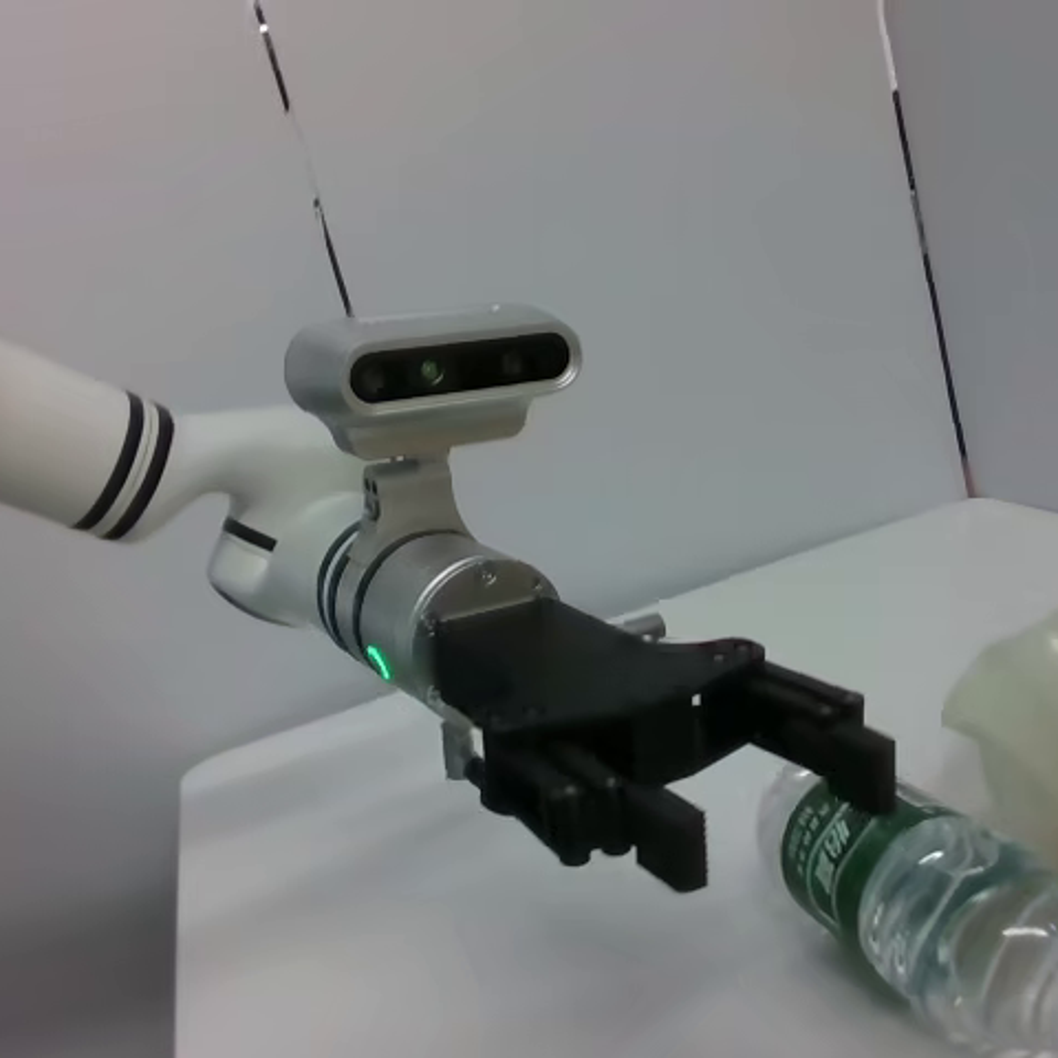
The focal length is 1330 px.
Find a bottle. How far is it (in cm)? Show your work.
Position in the image: (942, 904)
Opposite edges: (906, 1002), (1037, 859)
Span in the image = √((1037 − 906)² + (1002 − 859)²) = 194 px
Real span ≈ 5.9 cm
Depth = focal length × real span ÷ span in the image = 1330 × 5.9 ÷ 194 = 40.4 cm
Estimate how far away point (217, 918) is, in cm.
64.3
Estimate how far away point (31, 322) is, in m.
0.834
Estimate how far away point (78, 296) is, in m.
0.839
